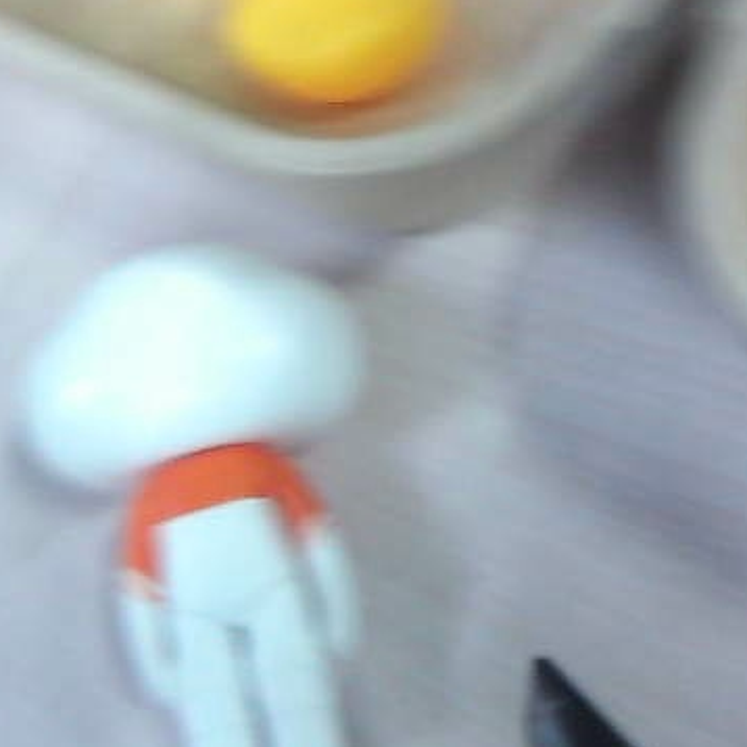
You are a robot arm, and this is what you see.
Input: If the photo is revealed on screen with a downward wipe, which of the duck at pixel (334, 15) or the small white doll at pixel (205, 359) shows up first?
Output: the duck
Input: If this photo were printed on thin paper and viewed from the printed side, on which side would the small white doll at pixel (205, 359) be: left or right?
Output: left
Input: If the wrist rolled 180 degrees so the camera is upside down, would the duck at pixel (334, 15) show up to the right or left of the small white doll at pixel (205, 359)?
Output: left
